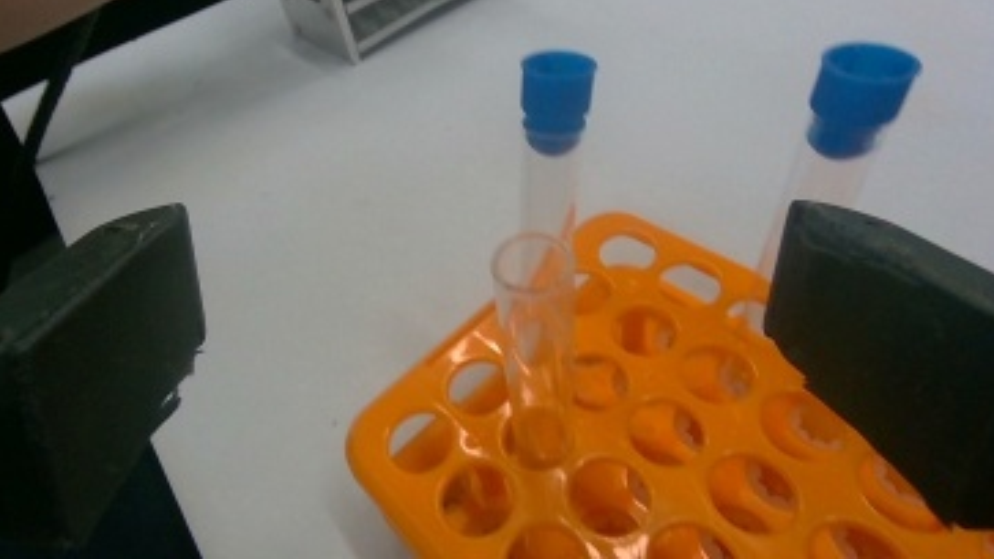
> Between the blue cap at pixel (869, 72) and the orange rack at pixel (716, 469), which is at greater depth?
the orange rack
